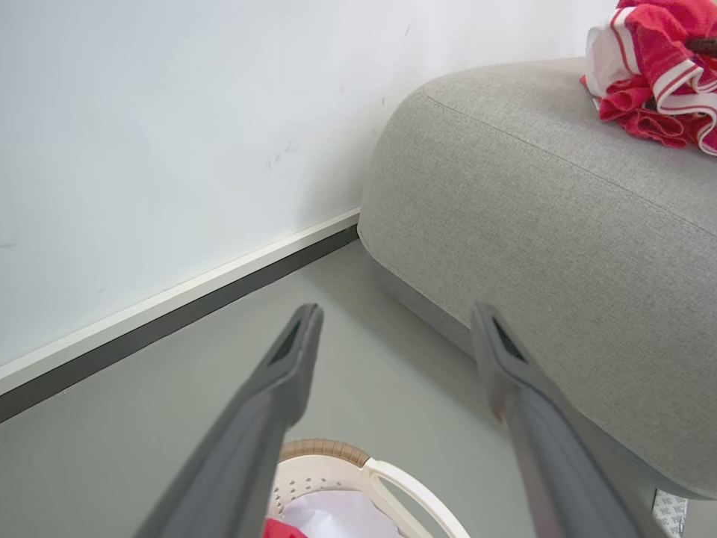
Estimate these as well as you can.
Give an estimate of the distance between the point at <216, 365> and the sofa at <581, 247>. 17.7 inches
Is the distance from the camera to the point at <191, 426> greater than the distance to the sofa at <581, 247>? yes
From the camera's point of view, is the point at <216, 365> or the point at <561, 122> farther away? the point at <216, 365>
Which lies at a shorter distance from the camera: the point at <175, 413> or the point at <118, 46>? the point at <118, 46>
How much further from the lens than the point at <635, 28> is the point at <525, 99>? 3.6 inches
